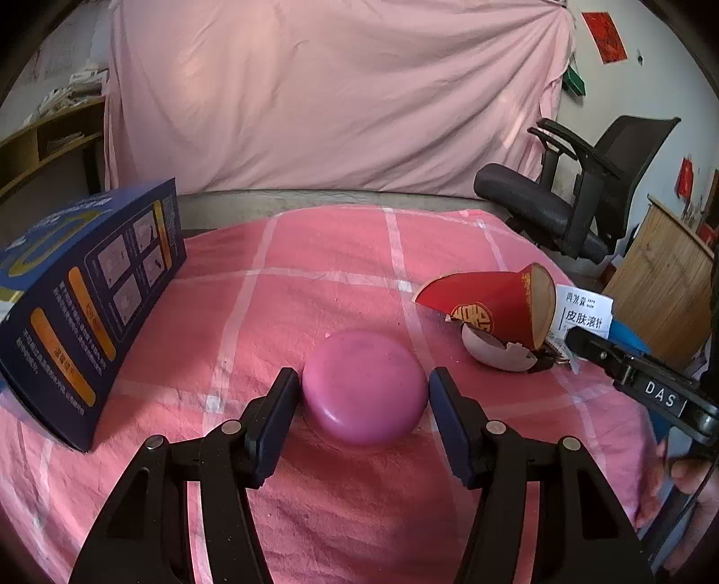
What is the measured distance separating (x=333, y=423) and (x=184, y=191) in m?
1.163

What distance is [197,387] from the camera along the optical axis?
10.6 cm

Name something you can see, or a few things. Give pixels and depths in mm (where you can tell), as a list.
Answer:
- pink round lid [363,385]: 105 mm
- blue carton [85,304]
- broken eggshell [497,353]: 140 mm

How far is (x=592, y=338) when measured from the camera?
0.138m

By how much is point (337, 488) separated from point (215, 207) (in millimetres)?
1210

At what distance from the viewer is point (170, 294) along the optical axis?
152 mm

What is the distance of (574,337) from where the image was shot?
0.497ft

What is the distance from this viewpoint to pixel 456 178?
0.990m

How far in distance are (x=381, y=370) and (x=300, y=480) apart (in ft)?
0.182

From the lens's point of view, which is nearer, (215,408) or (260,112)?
(215,408)

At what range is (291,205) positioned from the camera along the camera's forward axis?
1.074 m

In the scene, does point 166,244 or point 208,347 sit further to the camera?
point 166,244

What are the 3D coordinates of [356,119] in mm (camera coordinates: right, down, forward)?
(-16, -657, 826)

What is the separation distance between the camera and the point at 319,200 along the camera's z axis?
1075 millimetres

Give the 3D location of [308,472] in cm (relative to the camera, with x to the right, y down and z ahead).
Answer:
(-2.0, 6.5, 9.1)

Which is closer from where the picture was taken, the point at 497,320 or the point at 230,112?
the point at 497,320

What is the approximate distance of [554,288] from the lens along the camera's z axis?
14.8cm

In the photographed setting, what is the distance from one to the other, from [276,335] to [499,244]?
0.232m
